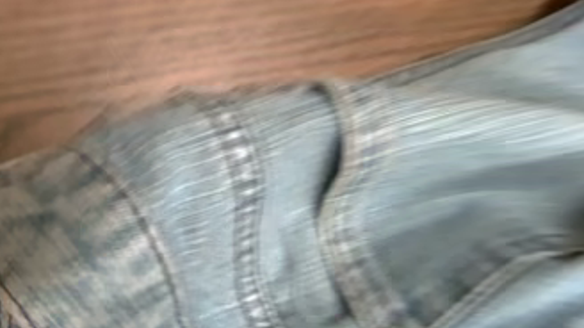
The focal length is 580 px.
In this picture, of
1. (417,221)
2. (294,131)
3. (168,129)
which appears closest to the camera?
(168,129)

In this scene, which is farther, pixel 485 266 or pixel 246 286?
pixel 485 266

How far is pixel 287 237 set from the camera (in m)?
0.216

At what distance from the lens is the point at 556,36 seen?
0.262 m

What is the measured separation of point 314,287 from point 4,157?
0.121 meters

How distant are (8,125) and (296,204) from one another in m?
0.105

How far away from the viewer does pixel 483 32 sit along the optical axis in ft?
0.833

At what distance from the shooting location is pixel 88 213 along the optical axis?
0.175m

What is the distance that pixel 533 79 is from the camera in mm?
260

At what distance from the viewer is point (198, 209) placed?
0.634 feet

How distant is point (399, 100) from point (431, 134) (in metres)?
0.019

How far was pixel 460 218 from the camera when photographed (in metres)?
0.247

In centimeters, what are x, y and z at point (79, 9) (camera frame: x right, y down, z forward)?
(-7.5, -5.4, 19.6)

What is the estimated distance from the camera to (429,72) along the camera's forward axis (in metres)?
0.238

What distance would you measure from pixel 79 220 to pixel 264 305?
2.98 inches

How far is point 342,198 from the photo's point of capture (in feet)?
0.736

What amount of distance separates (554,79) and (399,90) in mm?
81

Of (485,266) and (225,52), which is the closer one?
(225,52)

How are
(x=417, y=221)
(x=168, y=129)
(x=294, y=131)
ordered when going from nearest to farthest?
(x=168, y=129), (x=294, y=131), (x=417, y=221)

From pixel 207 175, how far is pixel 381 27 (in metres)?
0.097

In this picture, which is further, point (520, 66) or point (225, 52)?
point (520, 66)

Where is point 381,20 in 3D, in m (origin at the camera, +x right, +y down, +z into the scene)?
(0.035, -0.057, 0.237)

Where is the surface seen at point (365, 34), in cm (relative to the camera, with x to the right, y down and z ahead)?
(2.8, -5.1, 23.5)
